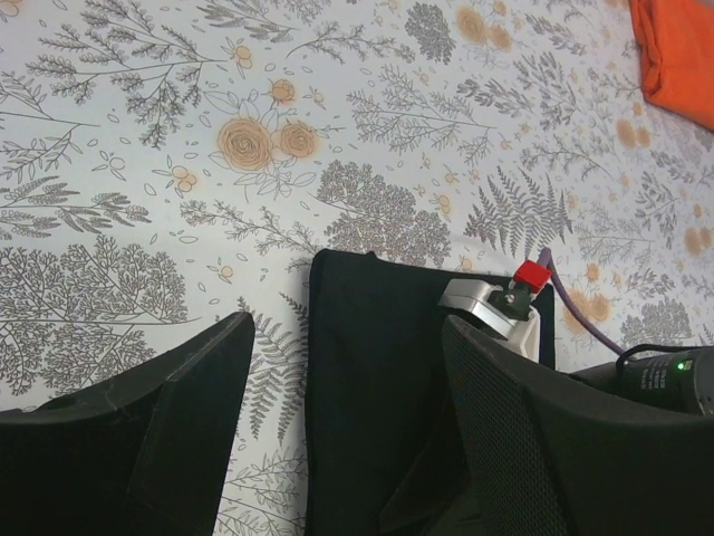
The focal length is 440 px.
the spot at x=657, y=392 depth estimate: 25.3cm
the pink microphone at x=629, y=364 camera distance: not in frame
the printed tabletop at x=113, y=168 distance from viewpoint: 26.7cm
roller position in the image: not in frame
